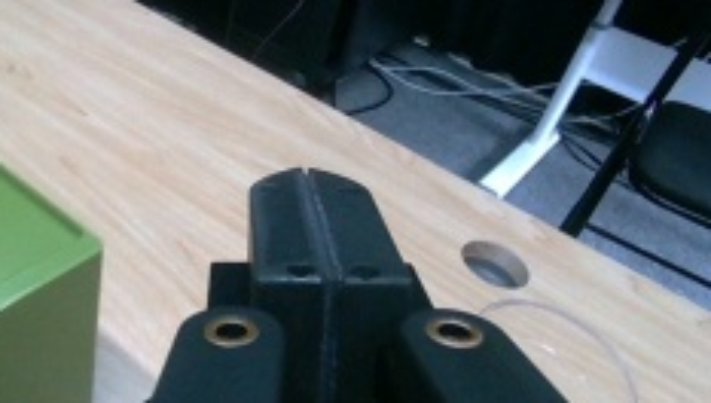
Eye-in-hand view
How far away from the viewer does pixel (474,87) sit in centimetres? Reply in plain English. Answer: Maybe 226 centimeters.
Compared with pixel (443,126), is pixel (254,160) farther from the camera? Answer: no
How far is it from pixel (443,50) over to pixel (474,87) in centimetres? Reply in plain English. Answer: 22 centimeters or so.
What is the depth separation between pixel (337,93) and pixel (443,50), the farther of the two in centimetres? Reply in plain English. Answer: Depth difference is 41 centimeters.
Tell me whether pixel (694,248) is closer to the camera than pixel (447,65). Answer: yes
